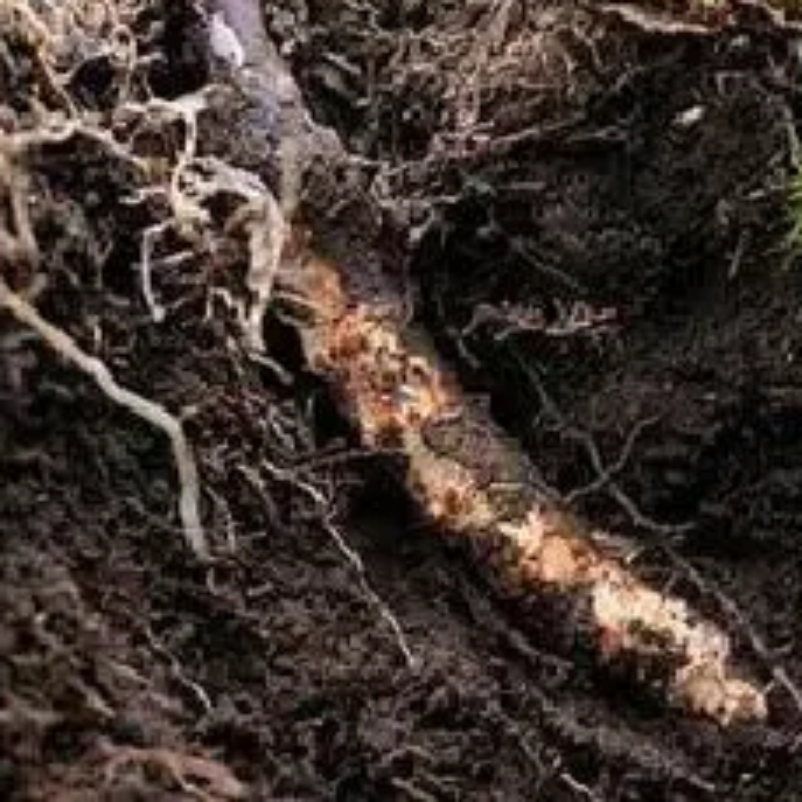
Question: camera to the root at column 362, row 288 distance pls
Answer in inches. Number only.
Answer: 10.3

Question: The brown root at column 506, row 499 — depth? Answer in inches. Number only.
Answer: 10.2

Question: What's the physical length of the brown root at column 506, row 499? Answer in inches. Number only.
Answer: 1.6

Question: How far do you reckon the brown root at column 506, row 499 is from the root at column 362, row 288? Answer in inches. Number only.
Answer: 0.6

